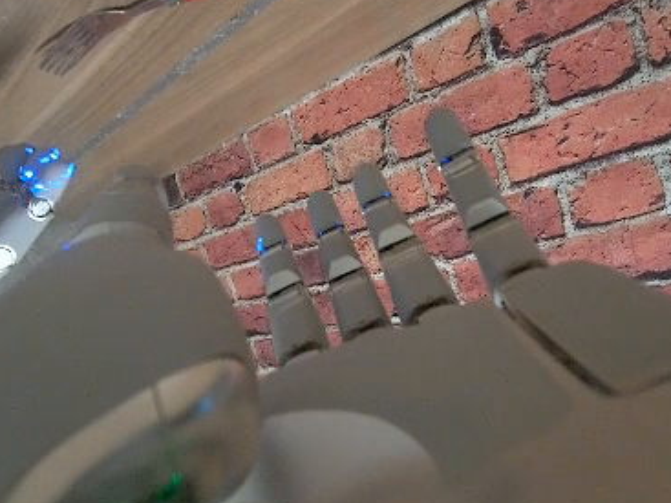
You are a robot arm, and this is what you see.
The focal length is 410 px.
Operator: Is pixel (236, 278) more than 40 centimeters from where the picture was taken? Answer yes or no.
Robot: Yes.
Operator: How far does pixel (377, 22) lie from the point of view of this shot? Tell me briefly.
Robot: Pixel (377, 22) sits about 44.1 centimeters away.
Operator: Distance of pixel (249, 260) relative to pixel (11, 136)? Tell me briefly.
Robot: Around 41.7 centimeters, point to point.
Operator: How far is pixel (589, 86) from where the picture was taken? Tell me briefly.
Robot: Around 45.4 centimeters.
